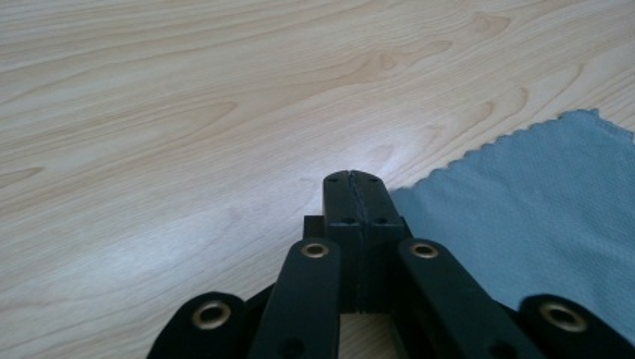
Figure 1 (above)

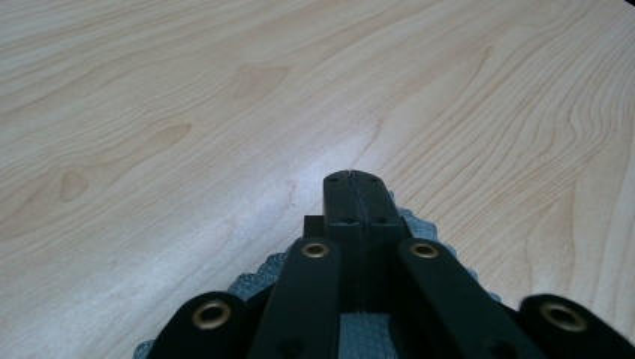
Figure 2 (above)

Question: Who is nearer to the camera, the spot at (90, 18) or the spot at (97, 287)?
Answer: spot at (97, 287)

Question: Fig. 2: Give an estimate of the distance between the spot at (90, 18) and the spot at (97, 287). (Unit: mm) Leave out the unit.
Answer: 165

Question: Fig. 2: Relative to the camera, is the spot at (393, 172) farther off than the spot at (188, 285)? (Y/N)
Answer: Y

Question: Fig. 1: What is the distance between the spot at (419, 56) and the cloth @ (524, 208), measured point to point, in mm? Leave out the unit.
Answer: 121

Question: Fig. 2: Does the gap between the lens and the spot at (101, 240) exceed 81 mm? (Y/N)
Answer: Y

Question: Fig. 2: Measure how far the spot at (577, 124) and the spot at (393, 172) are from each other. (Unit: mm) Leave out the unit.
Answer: 131

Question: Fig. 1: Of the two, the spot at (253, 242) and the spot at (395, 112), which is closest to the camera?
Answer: spot at (253, 242)

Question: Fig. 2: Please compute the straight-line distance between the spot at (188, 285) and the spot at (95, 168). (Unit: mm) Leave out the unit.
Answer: 73

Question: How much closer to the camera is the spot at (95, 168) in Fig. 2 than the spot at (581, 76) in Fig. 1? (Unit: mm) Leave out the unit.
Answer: 88

